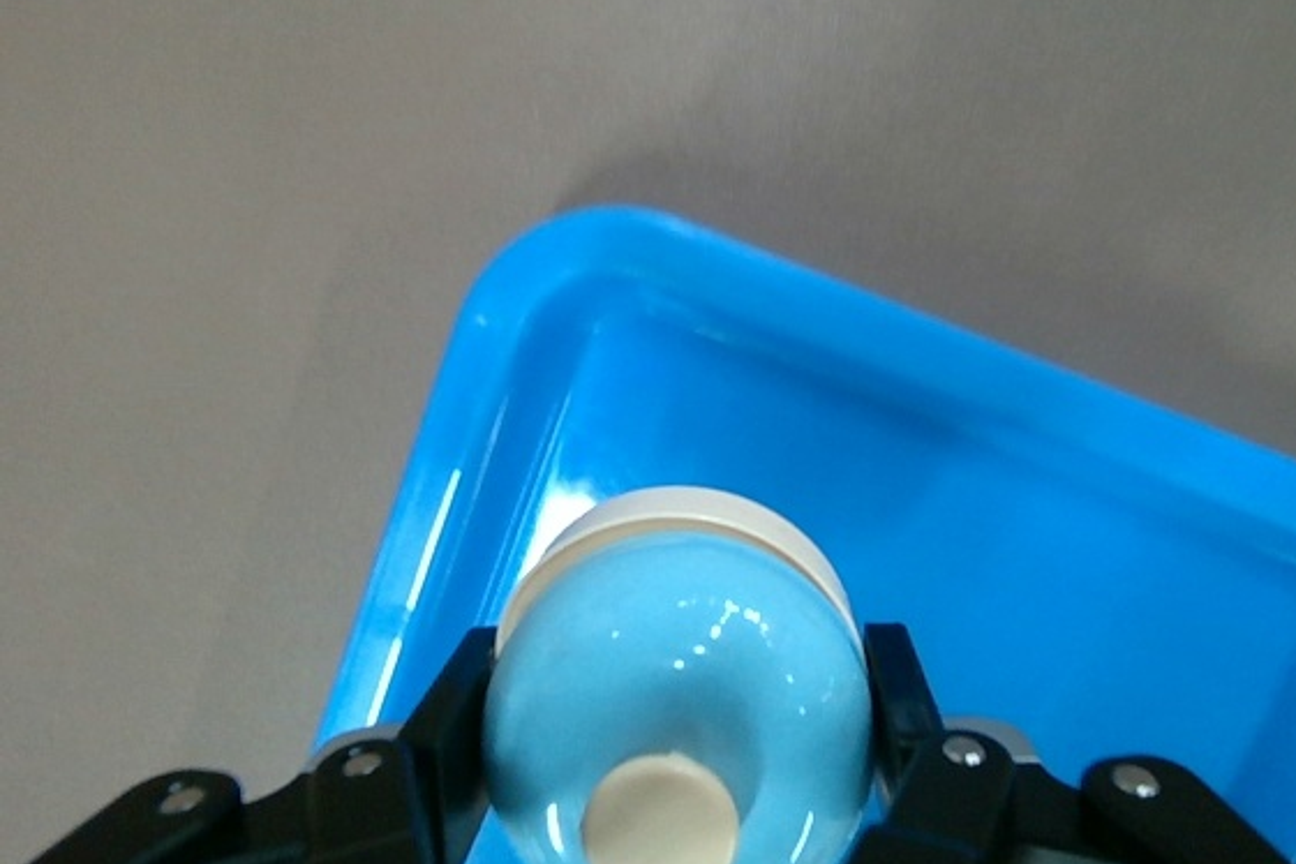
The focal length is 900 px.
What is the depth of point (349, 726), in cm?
19.4
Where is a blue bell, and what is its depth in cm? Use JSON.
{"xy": [675, 714], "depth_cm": 11.2}
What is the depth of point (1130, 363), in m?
0.215
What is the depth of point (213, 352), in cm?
22.4
